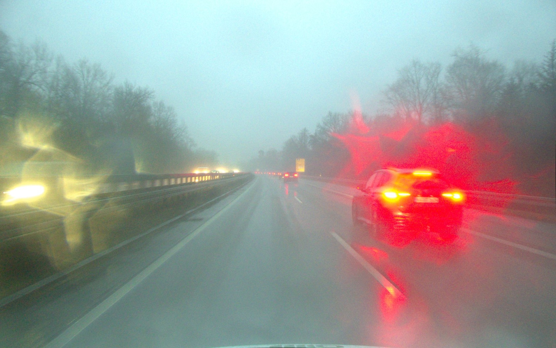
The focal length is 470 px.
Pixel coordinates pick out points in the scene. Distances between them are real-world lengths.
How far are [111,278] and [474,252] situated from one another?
6.44 metres

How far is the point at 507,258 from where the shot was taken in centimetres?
821

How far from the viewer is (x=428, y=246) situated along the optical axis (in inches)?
350

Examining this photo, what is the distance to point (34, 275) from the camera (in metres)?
6.22

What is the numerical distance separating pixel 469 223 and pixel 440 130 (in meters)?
1.78

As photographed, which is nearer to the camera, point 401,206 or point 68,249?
point 68,249

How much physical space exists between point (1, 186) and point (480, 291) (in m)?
6.65

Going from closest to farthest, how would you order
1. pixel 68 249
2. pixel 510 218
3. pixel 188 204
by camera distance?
1. pixel 68 249
2. pixel 510 218
3. pixel 188 204

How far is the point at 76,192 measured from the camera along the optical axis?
9561 mm

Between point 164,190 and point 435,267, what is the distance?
38.2ft

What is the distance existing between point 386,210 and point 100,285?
5358 millimetres

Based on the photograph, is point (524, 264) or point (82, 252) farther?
point (82, 252)

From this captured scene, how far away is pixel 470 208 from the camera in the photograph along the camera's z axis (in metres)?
8.85

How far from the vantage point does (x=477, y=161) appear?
882cm

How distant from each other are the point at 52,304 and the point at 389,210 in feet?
20.2

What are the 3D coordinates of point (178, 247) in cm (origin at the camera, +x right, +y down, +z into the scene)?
(-209, 146, 943)

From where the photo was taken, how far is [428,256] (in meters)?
8.73

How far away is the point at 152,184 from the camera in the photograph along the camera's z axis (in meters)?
16.2

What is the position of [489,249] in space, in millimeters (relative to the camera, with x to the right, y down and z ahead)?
(3914, 1406, 8843)

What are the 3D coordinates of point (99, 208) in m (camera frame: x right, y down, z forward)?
(-3.83, 0.75, 9.79)

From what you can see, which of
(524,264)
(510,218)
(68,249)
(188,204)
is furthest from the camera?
(188,204)

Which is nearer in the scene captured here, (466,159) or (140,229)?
(466,159)

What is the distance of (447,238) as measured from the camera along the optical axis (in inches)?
350
